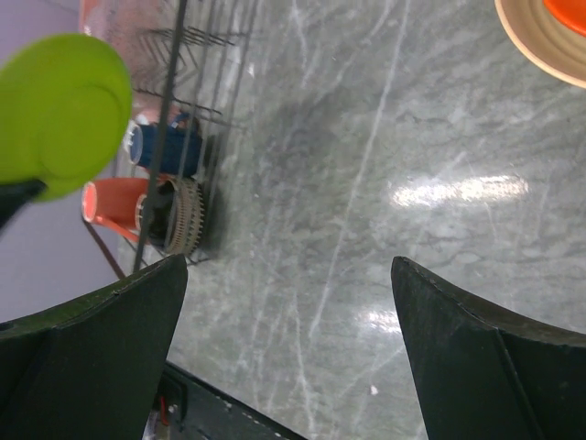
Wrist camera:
Prompt: The camera is staying still. Which way should the orange mug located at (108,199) move so it's centred from side to side in the photo?
Response: right

Prompt: Tell me whether the small dark blue cup is left or right of the tan-yellow plate located at (544,40) in the image.
Response: left

Prompt: To drag the orange mug across to the tan-yellow plate located at (544,40), does it go up or down in the image?
Response: up

Prompt: To be at the tan-yellow plate located at (544,40), must the orange mug go farther from the camera or closer to it?
Response: closer

Prompt: Moving the gripper 20 centimetres ahead, are its fingertips carried past the small dark blue cup? Answer yes or no.
Response: No.

